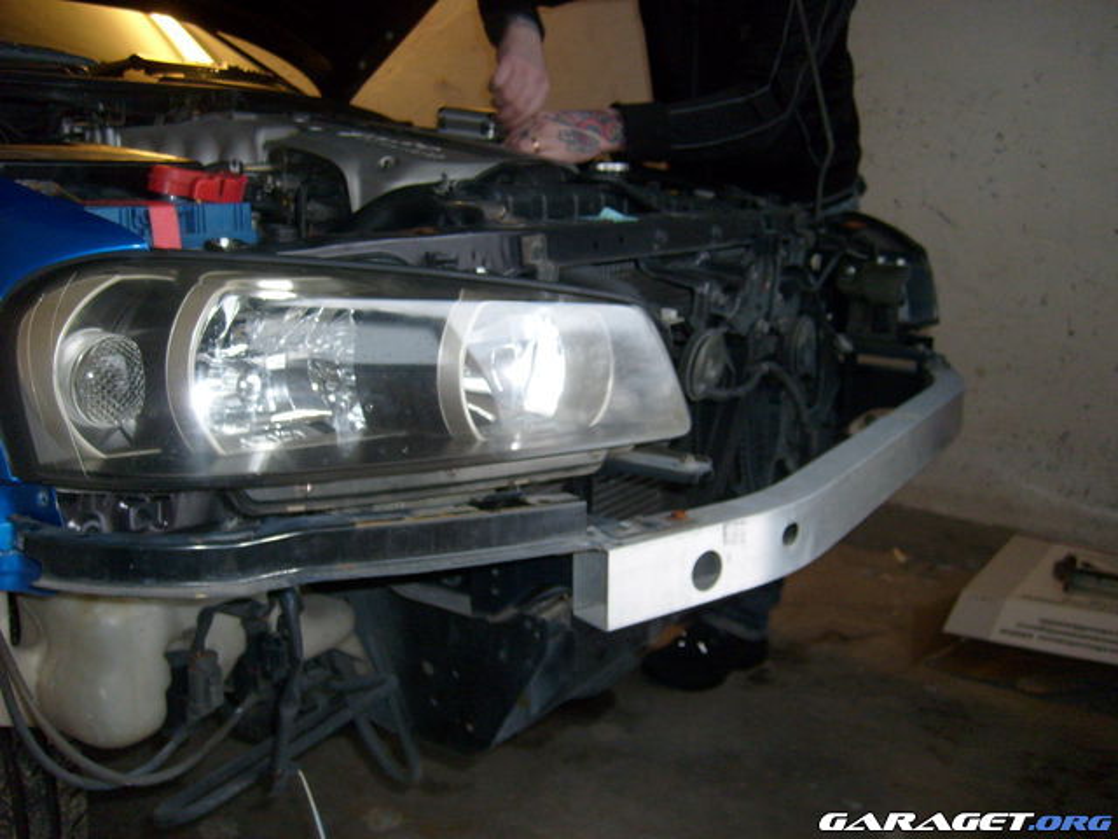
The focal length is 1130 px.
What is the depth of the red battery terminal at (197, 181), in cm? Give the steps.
Edges: (147, 180), (247, 190)
Real span: about 11.2 cm
Span in the image = sqrt((247 - 147)^2 + (190 - 180)^2) = 100 px
Depth = focal length * real span / span in the image = 1130 * 11.2 / 100 = 126.6 cm
